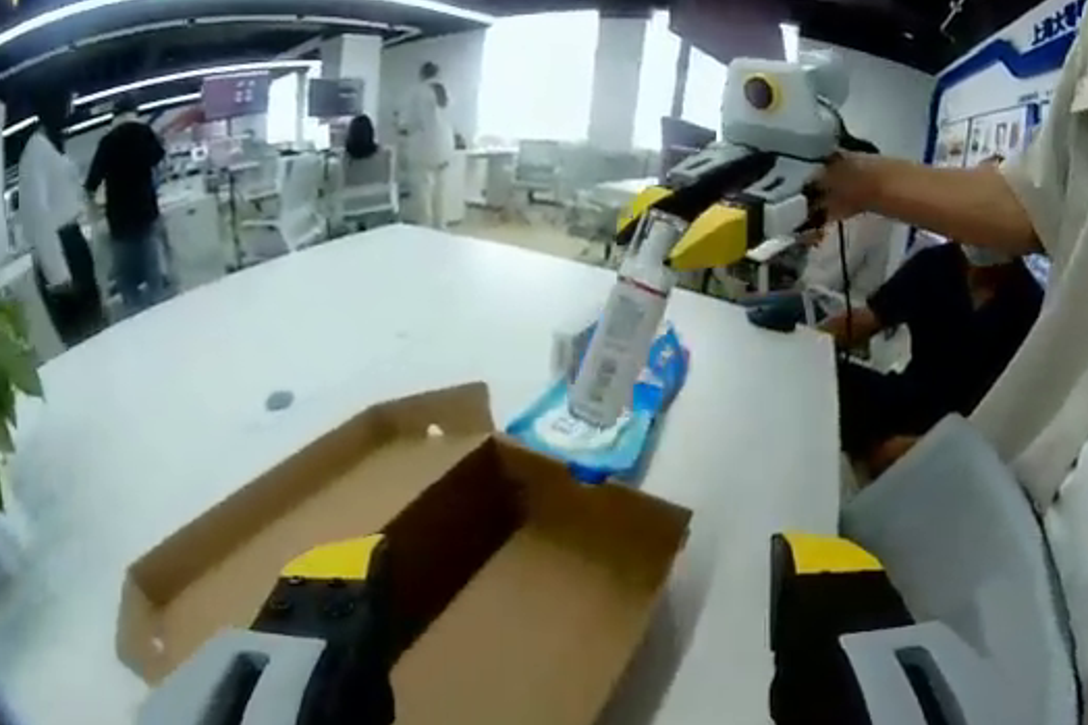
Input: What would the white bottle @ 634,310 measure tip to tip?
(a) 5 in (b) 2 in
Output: (a)
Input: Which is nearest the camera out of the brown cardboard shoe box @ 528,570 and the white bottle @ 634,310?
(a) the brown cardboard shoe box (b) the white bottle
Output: (b)
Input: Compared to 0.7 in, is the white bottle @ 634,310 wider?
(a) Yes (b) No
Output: (a)
